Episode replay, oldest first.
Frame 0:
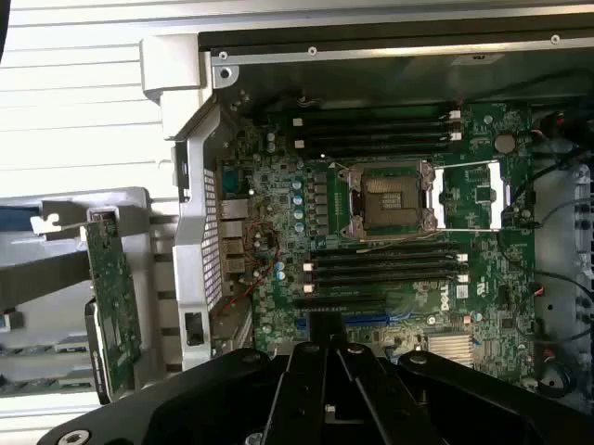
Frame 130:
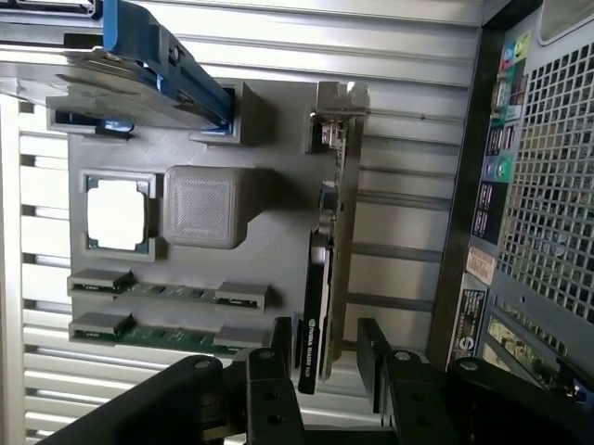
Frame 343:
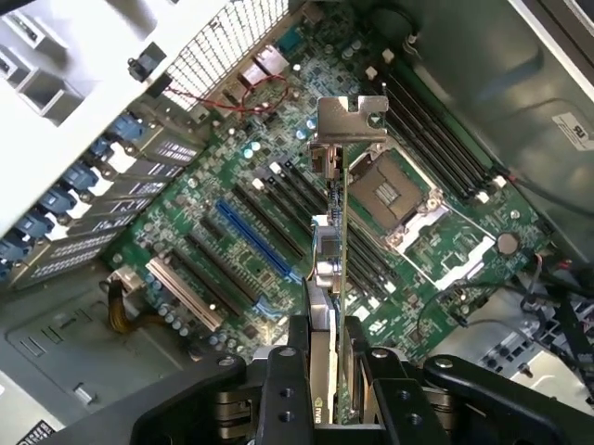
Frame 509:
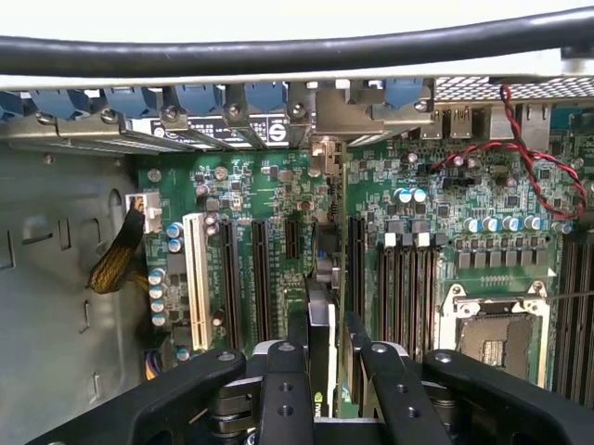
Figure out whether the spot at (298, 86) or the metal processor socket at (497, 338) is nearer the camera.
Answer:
the spot at (298, 86)
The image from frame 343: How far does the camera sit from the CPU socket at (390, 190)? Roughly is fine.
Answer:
I'd estimate 332 mm.
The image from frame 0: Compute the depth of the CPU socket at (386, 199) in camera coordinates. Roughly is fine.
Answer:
It's about 354 mm away.
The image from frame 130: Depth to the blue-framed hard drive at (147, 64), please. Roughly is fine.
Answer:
116 mm.
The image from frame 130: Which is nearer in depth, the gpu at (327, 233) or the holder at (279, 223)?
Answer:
Going with the gpu.
